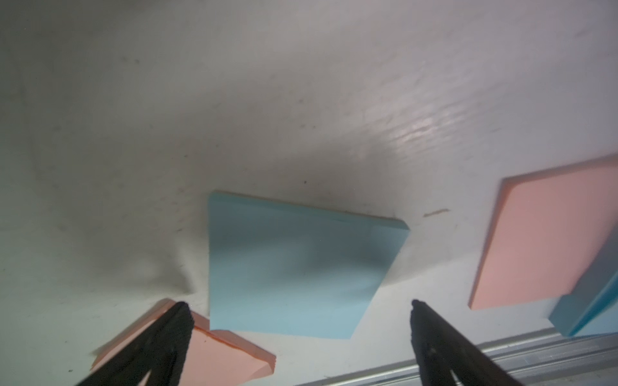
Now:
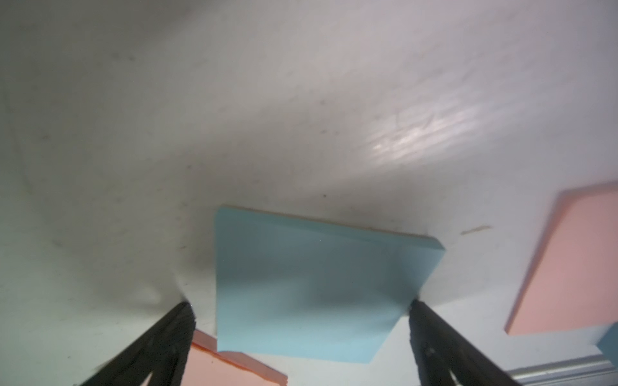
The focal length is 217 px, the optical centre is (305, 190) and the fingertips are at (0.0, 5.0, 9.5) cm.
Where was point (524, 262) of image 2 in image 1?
[479, 242]
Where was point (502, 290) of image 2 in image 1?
[462, 268]
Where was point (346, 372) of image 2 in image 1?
[329, 348]
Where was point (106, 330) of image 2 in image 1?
[104, 314]
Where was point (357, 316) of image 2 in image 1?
[337, 291]
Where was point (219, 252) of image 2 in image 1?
[212, 233]
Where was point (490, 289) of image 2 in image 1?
[451, 266]
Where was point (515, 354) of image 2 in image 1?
[479, 328]
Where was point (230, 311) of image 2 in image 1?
[222, 291]
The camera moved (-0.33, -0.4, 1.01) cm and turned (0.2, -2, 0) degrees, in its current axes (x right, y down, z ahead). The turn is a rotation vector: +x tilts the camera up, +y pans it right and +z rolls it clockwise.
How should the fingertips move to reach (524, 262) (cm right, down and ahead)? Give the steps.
Same point in image 1: (479, 242)
Lens distortion: small
Corrected for the turn = (479, 242) rotated by (-0.2, 2, 0) degrees = (492, 244)
Disparity in x = 492 - 524 = -32 px
Pixels from centre = 492 - 305 = 187 px
Depth = (focal length * move right - pixels from centre * move ahead) / disparity = (217 * (-0.33) - 187 * 1.01) / (-32) = (-71.61 - 188.87) / (-32) = -260.48 / (-32) = 8.1 cm
Right of the camera = (x - centre x) * depth / focal length = (524 - 305) * 8.1 / 217 = 8.2 cm
Down from the camera = (y - centre y) * depth / focal length = (262 - 190) * 8.1 / 217 = 2.7 cm
Offset = (right, down, depth) - fingertips = (8.2, 2.7, 8.1) - (0.0, 5.0, 9.5) = (8.2, -2.3, -1.4) cm
Between the fingers? no
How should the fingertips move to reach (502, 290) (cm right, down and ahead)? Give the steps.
Same point in image 1: (462, 268)
Lens distortion: small
Corrected for the turn = (462, 268) rotated by (-0.2, 2, 0) degrees = (474, 271)
Disparity in x = 474 - 502 = -28 px
Pixels from centre = 474 - 305 = 169 px
Depth = (focal length * move right - pixels from centre * move ahead) / disparity = (217 * (-0.33) - 169 * 1.01) / (-28) = (-71.61 - 170.69) / (-28) = -242.3 / (-28) = 8.7 cm
Right of the camera ≈ 7.9 cm
Down from the camera ≈ 3.8 cm
Offset = (right, down, depth) - fingertips = (7.9, 3.8, 8.7) - (0.0, 5.0, 9.5) = (7.9, -1.2, -0.8) cm
Between the fingers? no
